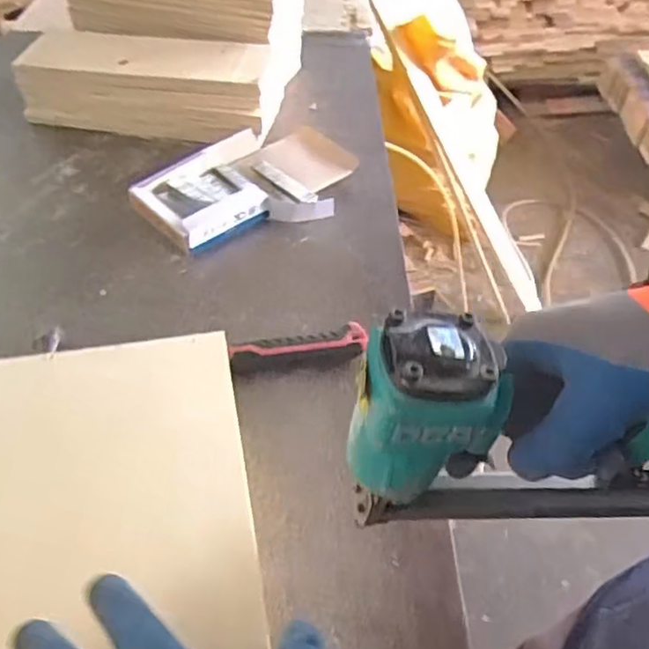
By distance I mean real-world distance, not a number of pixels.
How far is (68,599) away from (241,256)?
0.44 meters

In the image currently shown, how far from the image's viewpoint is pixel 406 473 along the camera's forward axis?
13.19 inches

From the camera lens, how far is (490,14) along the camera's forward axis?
2.29m

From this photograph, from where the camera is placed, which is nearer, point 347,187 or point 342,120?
point 347,187

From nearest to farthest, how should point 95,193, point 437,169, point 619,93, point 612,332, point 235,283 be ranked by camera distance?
point 612,332 < point 235,283 < point 95,193 < point 437,169 < point 619,93

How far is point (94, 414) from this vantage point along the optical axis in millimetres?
467

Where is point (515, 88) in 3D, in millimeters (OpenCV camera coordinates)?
(689, -852, 2415)

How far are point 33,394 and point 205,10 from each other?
0.71m

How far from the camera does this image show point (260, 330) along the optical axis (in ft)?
2.26

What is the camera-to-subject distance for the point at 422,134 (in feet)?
5.45

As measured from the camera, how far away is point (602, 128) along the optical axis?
2.40 m

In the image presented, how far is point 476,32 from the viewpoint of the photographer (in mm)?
2333

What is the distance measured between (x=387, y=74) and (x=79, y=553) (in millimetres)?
1510

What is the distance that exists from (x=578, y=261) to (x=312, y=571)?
1.66 metres

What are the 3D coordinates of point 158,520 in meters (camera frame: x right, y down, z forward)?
(-0.114, 0.136, 0.449)

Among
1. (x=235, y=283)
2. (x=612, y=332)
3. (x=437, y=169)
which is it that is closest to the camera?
(x=612, y=332)

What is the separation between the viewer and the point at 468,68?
5.333ft

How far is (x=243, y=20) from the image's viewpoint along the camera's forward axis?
97.2 centimetres

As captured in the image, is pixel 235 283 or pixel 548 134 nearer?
pixel 235 283

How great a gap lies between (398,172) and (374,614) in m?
1.45

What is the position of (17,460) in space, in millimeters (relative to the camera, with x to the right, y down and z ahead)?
(-210, 93, 442)

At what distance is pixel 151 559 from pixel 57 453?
0.324 feet

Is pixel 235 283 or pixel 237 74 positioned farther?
pixel 237 74
